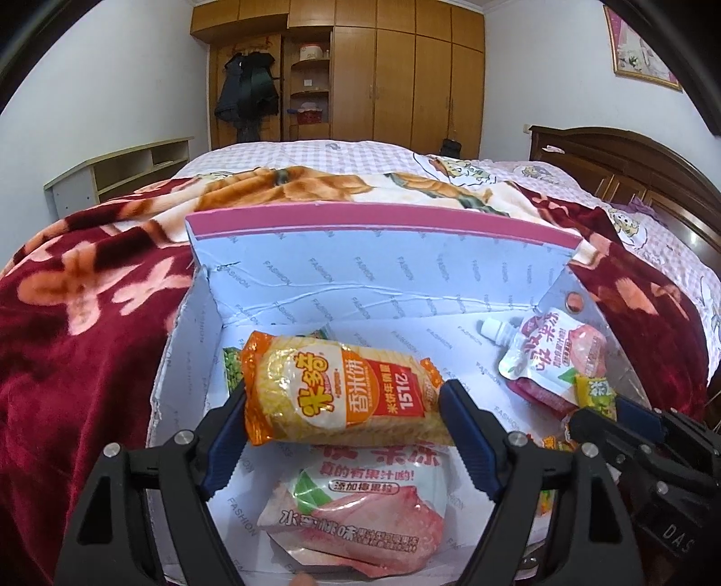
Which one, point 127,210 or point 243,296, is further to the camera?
point 127,210

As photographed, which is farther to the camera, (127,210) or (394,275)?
(127,210)

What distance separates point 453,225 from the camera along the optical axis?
14.9 centimetres

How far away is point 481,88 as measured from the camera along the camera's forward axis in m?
1.997

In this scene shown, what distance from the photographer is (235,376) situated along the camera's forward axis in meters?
0.132

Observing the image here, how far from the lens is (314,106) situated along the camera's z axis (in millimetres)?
2357

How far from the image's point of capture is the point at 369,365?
109mm

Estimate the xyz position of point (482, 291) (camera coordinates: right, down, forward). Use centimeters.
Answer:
(10.4, -1.3, 19.6)

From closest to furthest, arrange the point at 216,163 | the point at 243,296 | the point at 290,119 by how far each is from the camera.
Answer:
1. the point at 243,296
2. the point at 216,163
3. the point at 290,119

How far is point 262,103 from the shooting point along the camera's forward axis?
2.270 metres

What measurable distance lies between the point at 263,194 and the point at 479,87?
3.067 metres

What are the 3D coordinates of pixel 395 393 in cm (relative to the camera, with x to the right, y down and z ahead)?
(1.9, 3.4, 10.4)

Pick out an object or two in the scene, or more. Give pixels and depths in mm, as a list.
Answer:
- cracker pack [343,397]: 96 mm

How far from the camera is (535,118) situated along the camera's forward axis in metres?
1.472

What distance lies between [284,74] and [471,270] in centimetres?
336.7

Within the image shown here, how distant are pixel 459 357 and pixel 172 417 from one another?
0.177 metres

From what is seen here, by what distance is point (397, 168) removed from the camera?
2.300ft

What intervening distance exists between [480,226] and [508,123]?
109.01 inches
